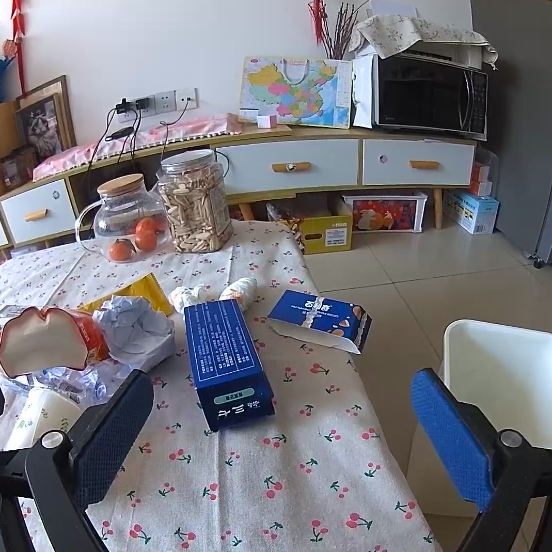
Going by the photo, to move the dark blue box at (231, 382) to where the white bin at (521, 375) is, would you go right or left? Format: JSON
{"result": "right"}
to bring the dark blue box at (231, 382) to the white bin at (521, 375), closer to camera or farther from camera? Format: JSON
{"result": "farther"}
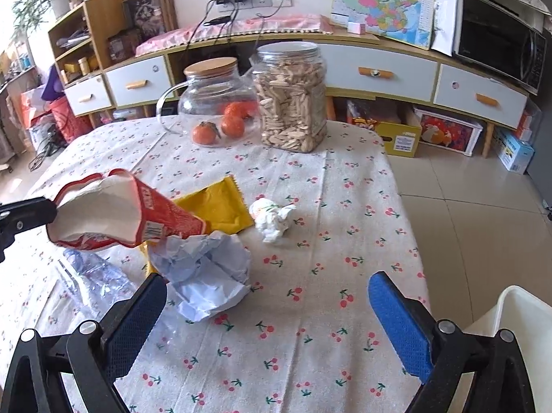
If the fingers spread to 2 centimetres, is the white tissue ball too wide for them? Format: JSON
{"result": true}
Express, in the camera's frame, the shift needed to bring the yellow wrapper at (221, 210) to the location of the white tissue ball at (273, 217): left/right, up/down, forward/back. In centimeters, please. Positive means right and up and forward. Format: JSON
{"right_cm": 5.6, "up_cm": -0.7, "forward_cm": -2.3}
